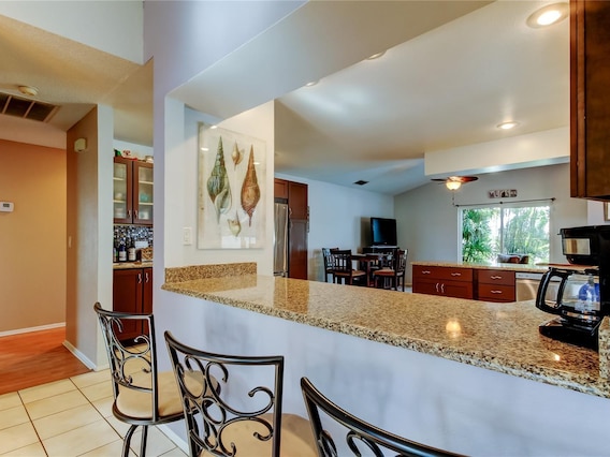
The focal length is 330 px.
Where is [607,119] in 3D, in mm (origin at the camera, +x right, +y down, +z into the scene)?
(668, -241, 721)

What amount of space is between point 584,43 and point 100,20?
2.51m

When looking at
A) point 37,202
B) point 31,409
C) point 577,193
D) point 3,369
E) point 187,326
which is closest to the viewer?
point 577,193

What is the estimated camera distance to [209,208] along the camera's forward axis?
223 cm

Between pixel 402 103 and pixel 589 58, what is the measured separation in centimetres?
257

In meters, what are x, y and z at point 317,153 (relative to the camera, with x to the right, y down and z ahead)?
(0.19, -1.10, 4.88)

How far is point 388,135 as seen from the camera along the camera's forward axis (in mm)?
4111

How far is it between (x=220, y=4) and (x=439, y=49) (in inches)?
60.2

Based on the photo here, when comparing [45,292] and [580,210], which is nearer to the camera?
[45,292]

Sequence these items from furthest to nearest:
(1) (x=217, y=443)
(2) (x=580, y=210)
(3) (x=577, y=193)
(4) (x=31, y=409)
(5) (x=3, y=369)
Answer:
(2) (x=580, y=210)
(5) (x=3, y=369)
(4) (x=31, y=409)
(1) (x=217, y=443)
(3) (x=577, y=193)

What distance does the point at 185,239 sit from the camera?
2108 mm

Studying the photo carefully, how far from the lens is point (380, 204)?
861 cm

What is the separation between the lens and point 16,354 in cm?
341

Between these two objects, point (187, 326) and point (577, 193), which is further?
point (187, 326)

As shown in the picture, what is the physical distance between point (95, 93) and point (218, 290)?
2.18 meters

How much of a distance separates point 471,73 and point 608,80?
7.16ft

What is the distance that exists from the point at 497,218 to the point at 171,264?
725 cm

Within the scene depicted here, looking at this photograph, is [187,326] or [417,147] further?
[417,147]

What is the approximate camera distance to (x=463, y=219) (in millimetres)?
7758

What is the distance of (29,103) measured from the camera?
2.91 m

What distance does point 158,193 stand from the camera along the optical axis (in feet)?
6.76

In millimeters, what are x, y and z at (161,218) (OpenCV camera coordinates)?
(-870, -62, 2022)

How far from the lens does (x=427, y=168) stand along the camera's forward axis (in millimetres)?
4870
